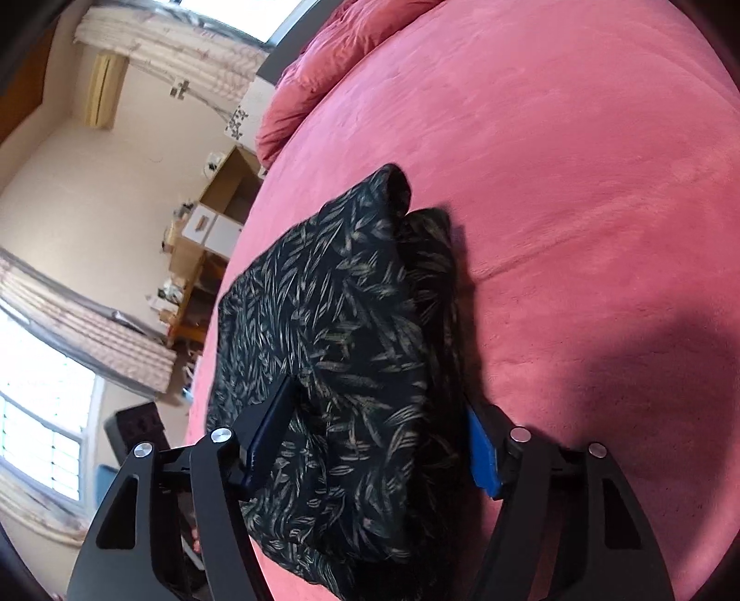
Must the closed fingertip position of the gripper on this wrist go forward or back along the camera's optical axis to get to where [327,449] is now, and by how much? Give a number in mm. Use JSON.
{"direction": "back", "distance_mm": 33}

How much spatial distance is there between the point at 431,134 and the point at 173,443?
74.68 inches

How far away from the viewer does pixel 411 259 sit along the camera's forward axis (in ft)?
0.341

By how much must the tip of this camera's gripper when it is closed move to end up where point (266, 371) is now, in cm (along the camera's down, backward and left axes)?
(-0.3, -1.9, 5.8)

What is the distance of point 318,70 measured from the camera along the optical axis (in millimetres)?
686

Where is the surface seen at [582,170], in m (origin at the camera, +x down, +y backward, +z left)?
(-0.059, -0.085, -0.090)

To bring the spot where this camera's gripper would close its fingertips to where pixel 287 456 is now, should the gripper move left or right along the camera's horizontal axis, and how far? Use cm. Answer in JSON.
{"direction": "left", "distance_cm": 4.0}

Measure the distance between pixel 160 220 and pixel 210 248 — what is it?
0.674m

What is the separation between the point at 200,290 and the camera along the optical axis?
1.622m

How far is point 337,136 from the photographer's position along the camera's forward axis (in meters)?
0.375

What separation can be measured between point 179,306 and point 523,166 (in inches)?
66.05

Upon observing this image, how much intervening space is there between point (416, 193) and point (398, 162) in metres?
0.054

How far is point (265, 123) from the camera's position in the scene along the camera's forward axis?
35.62 inches

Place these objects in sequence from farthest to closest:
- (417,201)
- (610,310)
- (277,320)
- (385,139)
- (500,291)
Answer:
1. (385,139)
2. (417,201)
3. (277,320)
4. (500,291)
5. (610,310)

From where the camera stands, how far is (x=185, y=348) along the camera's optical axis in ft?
4.811

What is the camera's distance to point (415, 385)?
8.2 cm

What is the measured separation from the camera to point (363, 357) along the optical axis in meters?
0.094

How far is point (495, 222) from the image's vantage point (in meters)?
0.114

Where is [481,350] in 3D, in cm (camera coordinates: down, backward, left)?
(1.5, -10.0, -4.2)

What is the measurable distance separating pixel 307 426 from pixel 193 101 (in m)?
2.350

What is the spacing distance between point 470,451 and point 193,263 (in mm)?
1852

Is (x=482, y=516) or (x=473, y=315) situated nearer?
(x=482, y=516)

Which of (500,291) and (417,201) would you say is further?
(417,201)

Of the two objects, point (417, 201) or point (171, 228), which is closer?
point (417, 201)

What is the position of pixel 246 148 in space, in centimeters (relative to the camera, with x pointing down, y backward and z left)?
(-117.7, -169.3, 89.2)

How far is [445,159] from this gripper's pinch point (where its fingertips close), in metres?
0.143

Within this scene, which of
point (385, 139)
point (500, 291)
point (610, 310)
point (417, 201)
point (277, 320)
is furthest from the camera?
point (385, 139)
